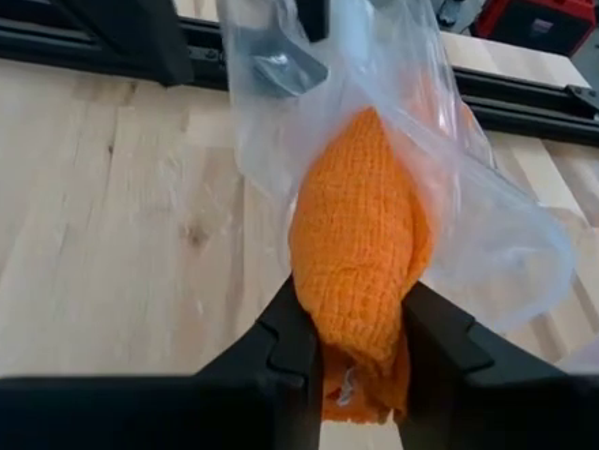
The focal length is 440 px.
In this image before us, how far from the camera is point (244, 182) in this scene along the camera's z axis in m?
0.322

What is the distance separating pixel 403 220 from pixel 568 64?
63.0 centimetres

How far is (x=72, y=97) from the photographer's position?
33.4 centimetres

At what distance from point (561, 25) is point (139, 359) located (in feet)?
8.528

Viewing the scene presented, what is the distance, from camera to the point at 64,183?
288 mm

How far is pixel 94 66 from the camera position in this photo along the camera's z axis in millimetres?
353

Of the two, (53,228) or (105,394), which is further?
(53,228)

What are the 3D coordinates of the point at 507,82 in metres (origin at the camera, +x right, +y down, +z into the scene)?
(0.227, -0.155, 0.474)

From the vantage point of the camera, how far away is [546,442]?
0.144ft

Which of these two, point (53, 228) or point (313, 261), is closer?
point (313, 261)

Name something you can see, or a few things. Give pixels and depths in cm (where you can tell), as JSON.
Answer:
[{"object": "clear wrapper", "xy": [473, 232]}, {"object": "bandage", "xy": [357, 246], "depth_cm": 8.5}]

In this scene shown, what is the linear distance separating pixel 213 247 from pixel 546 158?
34.4 cm

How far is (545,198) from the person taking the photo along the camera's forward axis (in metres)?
0.393

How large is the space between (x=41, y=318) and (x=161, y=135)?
0.507ft

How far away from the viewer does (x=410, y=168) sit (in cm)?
9.7

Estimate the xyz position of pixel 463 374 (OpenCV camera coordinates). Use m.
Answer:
(0.023, 0.020, 0.061)

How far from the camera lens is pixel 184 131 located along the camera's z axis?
0.339 m

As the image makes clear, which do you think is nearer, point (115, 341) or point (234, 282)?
point (115, 341)
